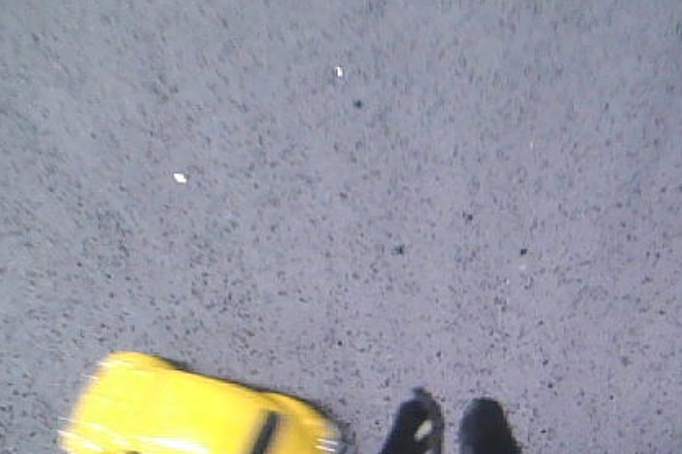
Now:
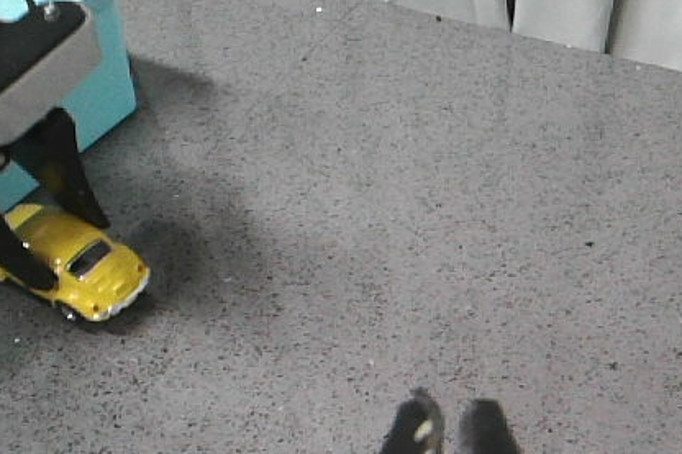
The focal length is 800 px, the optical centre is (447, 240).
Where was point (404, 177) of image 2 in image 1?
[126, 64]
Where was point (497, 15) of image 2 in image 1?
out of view
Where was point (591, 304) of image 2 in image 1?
[367, 180]
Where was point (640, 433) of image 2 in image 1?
[436, 320]
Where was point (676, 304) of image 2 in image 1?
[459, 159]
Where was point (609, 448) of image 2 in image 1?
[405, 346]
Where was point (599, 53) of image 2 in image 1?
out of view
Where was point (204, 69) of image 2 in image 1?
out of view
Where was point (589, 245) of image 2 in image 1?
[357, 107]
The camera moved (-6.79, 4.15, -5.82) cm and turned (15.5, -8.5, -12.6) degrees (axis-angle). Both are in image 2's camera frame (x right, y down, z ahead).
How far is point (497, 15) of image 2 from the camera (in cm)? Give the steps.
Same point in image 1: out of view, so can't triangulate
Depth ≈ 65.4 cm
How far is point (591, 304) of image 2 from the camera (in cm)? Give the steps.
Same point in image 1: (367, 180)
Lens distortion: small
Corrected for the turn = (367, 180) rotated by (-15.5, 8.5, 12.6) degrees = (477, 394)
Disparity in x = 477 - 591 = -114 px
Pixels from centre = 477 - 447 = 30 px
Depth = (focal length · move right - pixels from centre · move ahead) / disparity = (800 · (-6.79) - 30 · (-5.82)) / (-114) = (-5432 - (-174.6)) / (-114) = -5257.4 / (-114) = 46.1 cm
